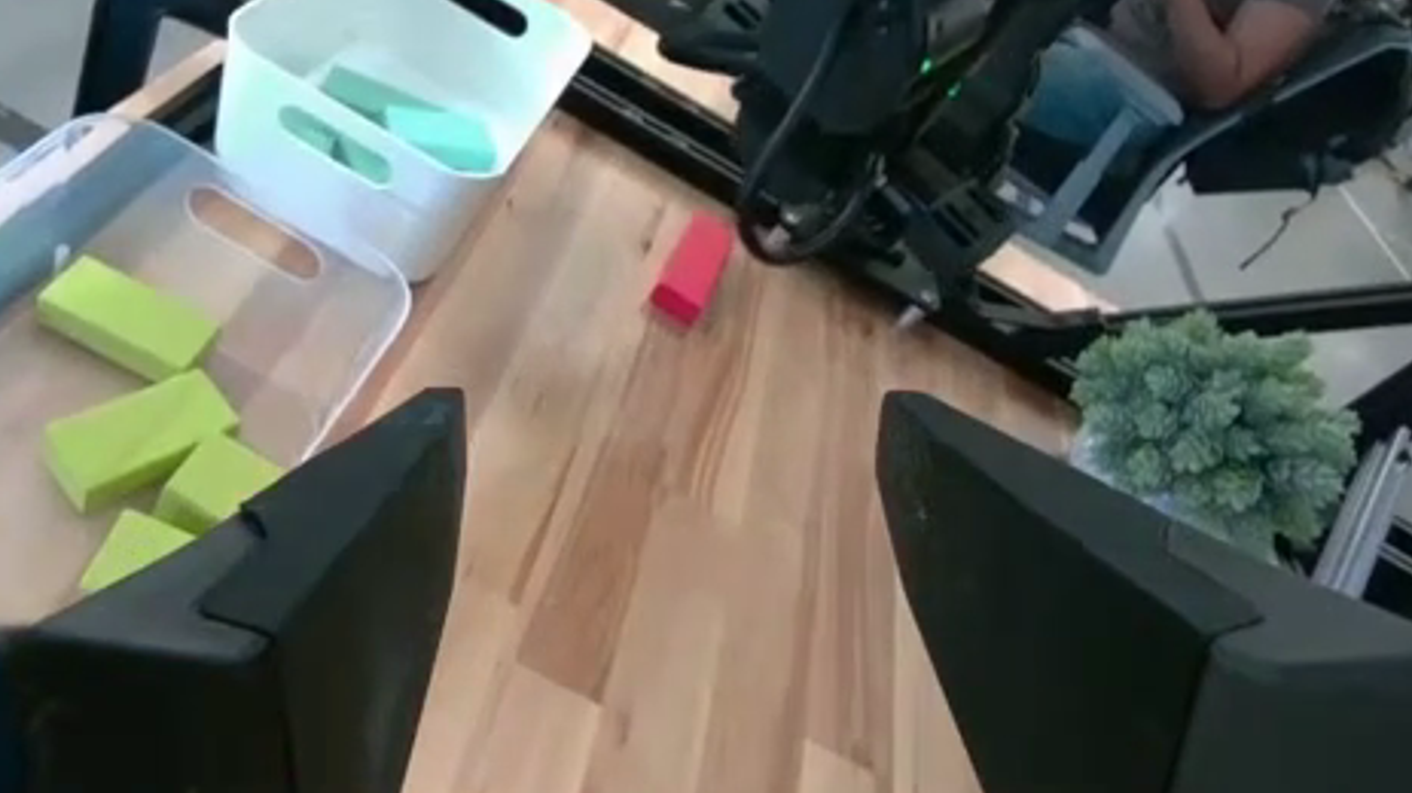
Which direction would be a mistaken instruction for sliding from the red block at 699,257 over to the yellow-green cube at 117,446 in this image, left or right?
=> right
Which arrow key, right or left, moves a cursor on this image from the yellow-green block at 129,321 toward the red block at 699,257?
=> right
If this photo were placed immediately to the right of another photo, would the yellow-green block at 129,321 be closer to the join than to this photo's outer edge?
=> yes
